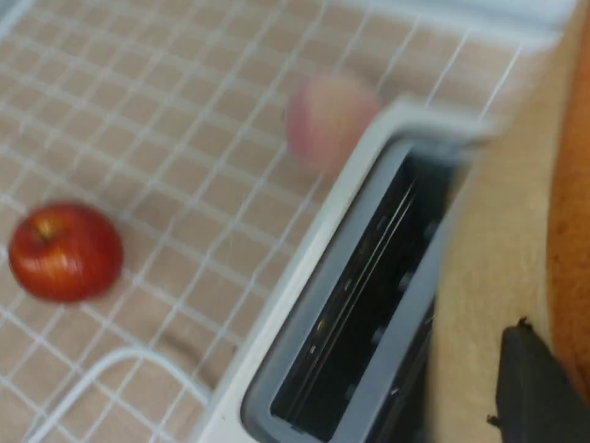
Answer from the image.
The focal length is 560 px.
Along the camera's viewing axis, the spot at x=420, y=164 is 10.8 in out.
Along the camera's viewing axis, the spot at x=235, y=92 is 23.4 in out.
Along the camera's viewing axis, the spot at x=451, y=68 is 20.1 in out.
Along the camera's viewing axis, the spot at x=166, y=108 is 24.3 in out.
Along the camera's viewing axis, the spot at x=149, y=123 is 24.2 in out.
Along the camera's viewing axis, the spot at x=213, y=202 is 21.0 in out.
